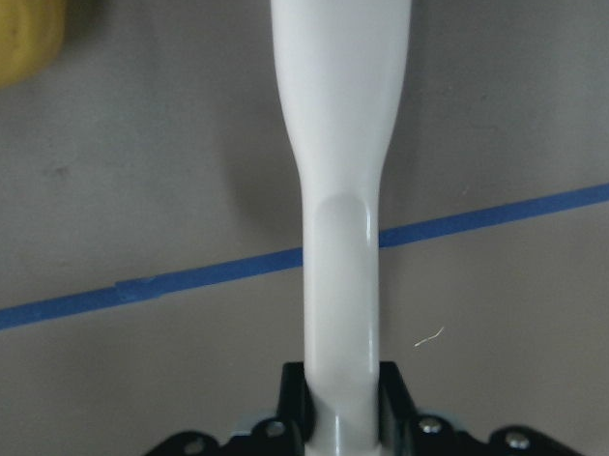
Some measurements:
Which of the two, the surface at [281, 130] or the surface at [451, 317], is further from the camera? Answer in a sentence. When the surface at [281, 130] and the surface at [451, 317] are compared by camera distance, the farther is the surface at [451, 317].
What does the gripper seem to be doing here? It seems to be holding a white object by its narrow end.
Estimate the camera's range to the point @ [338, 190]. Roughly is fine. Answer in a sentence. The distance from the camera to the point @ [338, 190] comes out to 5 inches.
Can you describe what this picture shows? A smooth white object, narrower at its lower end, is held by a black gripper above a grey surface with a blue line across it, and part of something yellow is in the top left corner.
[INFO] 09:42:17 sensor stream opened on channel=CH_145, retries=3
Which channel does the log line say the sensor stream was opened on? CH_145
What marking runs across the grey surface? a straight blue line, like tape
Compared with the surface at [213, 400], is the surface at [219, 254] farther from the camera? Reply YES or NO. NO
